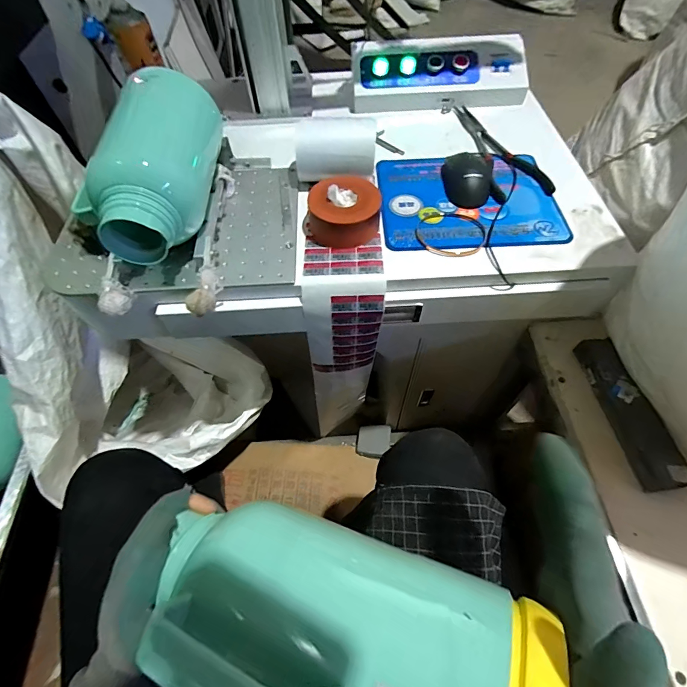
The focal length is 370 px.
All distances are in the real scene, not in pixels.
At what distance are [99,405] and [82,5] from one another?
0.993 m

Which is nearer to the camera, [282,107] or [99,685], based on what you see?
[99,685]

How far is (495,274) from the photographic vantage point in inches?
18.89

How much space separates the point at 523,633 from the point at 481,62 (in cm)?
82.6

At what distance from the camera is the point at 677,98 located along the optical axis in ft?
2.189

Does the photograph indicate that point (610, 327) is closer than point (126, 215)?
No

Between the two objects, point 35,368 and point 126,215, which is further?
point 35,368

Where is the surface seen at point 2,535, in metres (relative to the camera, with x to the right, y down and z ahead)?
(-0.549, 0.309, 0.600)

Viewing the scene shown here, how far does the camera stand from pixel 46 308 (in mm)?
637

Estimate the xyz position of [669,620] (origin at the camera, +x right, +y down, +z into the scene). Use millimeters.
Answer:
(334, 284, 382)

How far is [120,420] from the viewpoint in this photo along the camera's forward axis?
40.52 inches

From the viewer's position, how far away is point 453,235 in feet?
1.685

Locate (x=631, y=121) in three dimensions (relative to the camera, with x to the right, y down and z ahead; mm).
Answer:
(562, -433, 726)

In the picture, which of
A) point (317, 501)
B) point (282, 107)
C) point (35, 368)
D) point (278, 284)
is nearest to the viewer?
point (278, 284)

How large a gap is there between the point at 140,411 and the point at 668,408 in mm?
1148

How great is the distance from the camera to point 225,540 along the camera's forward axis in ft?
0.839

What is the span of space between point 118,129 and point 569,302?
0.607m

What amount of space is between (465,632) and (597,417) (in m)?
0.399

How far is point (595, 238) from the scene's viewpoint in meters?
0.505

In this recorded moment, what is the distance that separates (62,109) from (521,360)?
4.399 feet

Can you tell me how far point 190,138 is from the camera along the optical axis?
0.473 metres

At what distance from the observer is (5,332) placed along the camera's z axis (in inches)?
23.33

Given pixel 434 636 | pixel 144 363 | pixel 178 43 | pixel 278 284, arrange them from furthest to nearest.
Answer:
1. pixel 178 43
2. pixel 144 363
3. pixel 278 284
4. pixel 434 636
